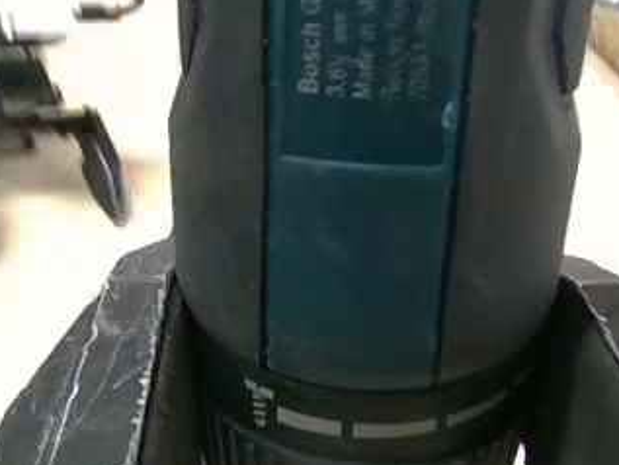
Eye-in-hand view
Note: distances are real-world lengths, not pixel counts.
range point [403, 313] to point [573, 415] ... 0.8 inches.
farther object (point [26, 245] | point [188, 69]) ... Point [26, 245].
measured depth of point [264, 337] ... 2.7 inches.
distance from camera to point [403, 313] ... 2.6 inches.
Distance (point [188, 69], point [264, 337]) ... 1.0 inches.
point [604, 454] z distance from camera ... 2.7 inches.
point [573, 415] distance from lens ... 2.9 inches.
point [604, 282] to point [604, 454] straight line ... 0.7 inches.
